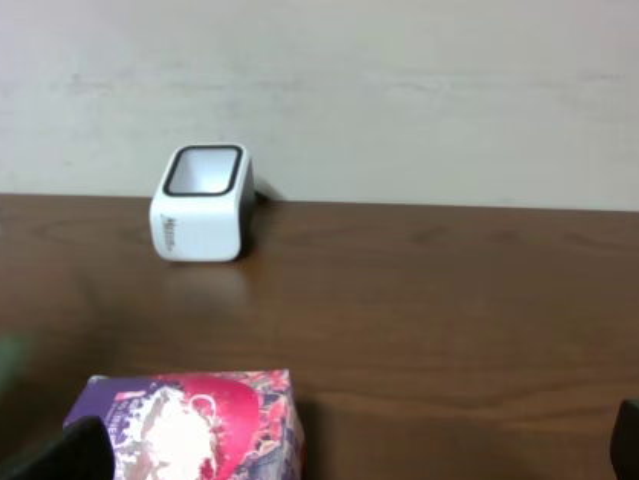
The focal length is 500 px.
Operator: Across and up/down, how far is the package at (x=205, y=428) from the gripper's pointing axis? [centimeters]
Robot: 7.2 centimeters to the left and 9.7 centimeters down
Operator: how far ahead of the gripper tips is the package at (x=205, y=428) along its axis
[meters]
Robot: roughly 0.115 meters
